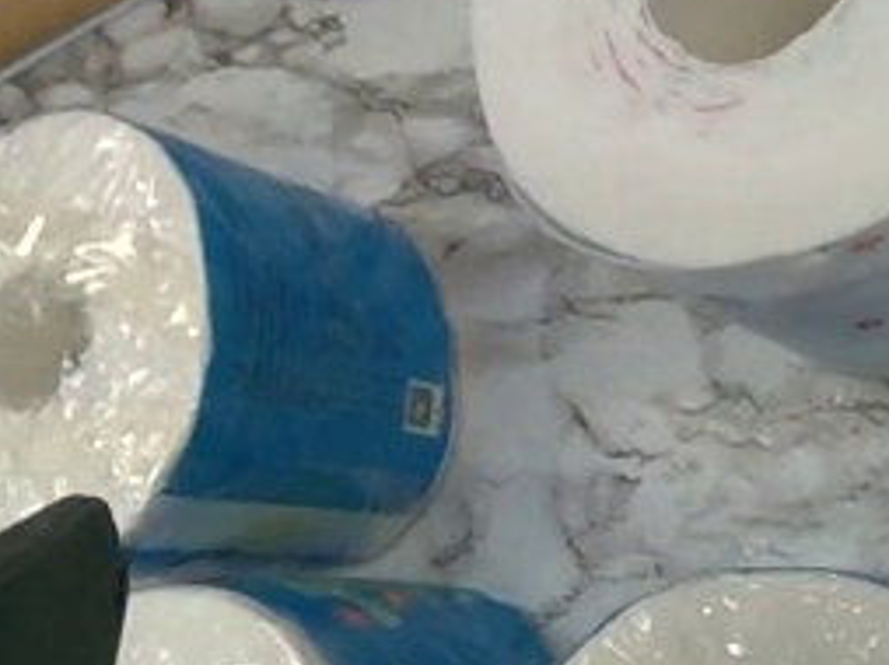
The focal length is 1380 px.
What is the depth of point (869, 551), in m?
0.322
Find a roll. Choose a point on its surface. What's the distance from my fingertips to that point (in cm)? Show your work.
Where the fingertips would meet: at (509, 529), depth: about 14.9 cm
Roll: at (180, 337), depth: about 29.2 cm
Forward = object depth - fingertip depth = 29.2 - 14.9 = 14.3 cm
Right of the fingertips: about -7.6 cm
Down from the fingertips: about -2.2 cm
Distance = sqrt(forward^2 + right^2 + down^2) = sqrt(14.3^2 + (-7.6)^2 + (-2.2)^2) = 16.3 cm
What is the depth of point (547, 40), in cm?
24.8
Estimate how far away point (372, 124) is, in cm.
40.7
